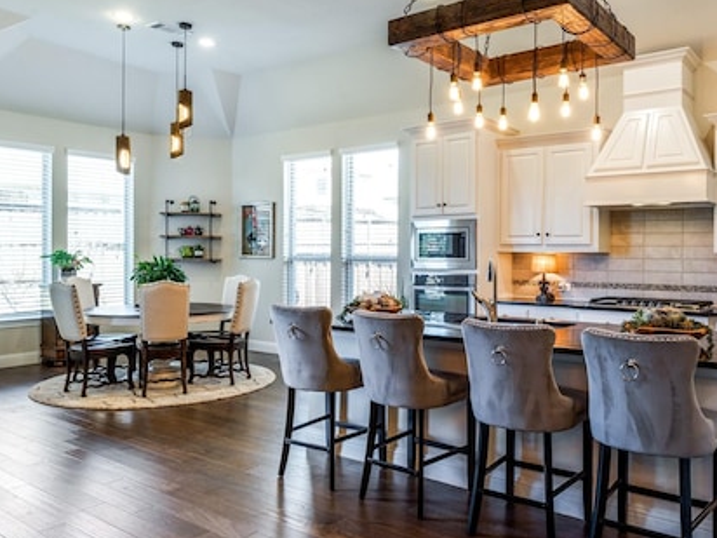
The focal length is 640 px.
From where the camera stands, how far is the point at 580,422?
113 inches

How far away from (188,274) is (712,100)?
677 centimetres

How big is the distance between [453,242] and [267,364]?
2968 millimetres

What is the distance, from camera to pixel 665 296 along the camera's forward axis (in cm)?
526

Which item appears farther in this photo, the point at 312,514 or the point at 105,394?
the point at 105,394

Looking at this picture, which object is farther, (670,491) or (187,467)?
(187,467)

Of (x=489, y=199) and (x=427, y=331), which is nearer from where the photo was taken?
(x=427, y=331)

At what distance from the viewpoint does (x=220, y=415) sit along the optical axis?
5415 millimetres

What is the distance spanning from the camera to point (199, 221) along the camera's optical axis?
9.13 metres

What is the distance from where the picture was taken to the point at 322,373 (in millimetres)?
3685

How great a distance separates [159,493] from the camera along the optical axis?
12.1ft

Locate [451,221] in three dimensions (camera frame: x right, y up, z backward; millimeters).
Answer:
(894, 446, -6074)

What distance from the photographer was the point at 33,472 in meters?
4.09

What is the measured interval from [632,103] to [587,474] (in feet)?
11.1

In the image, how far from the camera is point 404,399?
3.27 metres

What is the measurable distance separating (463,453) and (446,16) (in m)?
2.27

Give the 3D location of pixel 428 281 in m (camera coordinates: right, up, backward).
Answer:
(0.70, -0.12, -6.25)

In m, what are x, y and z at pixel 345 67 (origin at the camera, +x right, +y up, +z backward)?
(-0.13, 2.24, -7.26)

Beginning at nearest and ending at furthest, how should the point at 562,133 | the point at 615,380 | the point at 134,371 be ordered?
the point at 615,380 → the point at 562,133 → the point at 134,371

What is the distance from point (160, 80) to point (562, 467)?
721 cm

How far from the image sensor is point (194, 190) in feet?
29.8

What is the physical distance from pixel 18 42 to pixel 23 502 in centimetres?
528

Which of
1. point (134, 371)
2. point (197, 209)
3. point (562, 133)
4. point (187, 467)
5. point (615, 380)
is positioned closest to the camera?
point (615, 380)
